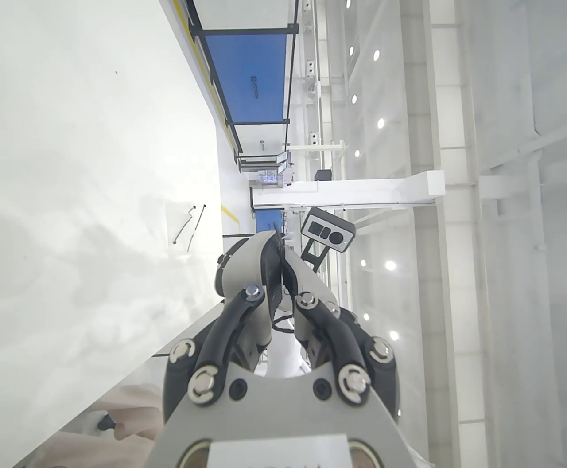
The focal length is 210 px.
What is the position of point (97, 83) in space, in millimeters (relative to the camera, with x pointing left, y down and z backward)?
(198, -176, -209)

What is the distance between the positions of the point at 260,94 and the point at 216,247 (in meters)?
2.573

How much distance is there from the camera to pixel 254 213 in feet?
15.934

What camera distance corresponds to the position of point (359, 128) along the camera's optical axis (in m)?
4.686

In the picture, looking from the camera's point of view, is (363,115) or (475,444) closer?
(475,444)

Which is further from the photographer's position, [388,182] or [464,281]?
[388,182]

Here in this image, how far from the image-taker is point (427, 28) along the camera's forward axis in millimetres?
2891

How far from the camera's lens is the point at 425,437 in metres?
3.228

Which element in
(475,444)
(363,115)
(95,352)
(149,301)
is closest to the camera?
(95,352)

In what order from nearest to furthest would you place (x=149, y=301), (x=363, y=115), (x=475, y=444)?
1. (x=149, y=301)
2. (x=475, y=444)
3. (x=363, y=115)

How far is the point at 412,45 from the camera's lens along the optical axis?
10.674 feet

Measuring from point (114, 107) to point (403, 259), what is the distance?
4.365m

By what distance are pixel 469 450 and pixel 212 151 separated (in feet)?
15.393

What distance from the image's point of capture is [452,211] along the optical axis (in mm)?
2936

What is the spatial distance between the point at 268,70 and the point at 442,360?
15.440 feet

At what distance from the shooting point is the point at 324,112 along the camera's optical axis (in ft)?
17.094

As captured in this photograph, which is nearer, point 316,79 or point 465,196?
point 465,196

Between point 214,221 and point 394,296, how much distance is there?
435.3 cm

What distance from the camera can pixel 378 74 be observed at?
391.6 cm

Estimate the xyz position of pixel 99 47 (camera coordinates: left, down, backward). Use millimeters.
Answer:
(199, -218, -208)

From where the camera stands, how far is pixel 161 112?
0.337 meters

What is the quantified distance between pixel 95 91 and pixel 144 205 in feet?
0.435

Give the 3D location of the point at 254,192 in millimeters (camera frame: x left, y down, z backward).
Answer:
(566, -1206, -4437)
